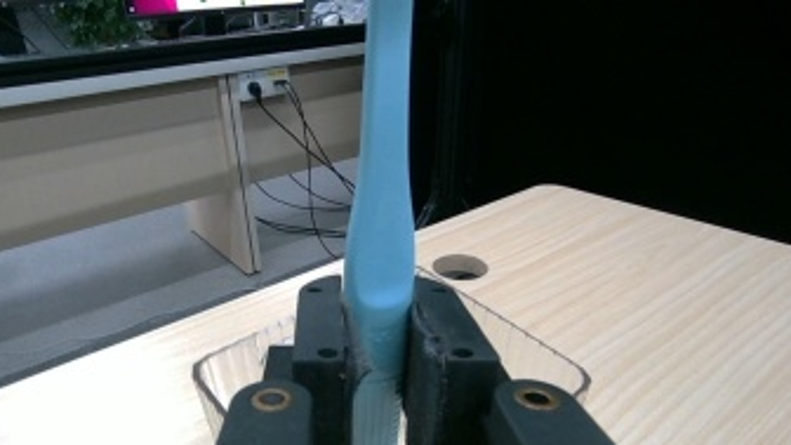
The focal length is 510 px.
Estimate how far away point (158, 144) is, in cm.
154.2
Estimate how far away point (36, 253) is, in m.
2.343
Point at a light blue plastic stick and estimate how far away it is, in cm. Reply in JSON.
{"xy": [377, 283], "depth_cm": 8.7}
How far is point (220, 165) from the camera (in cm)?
166.2
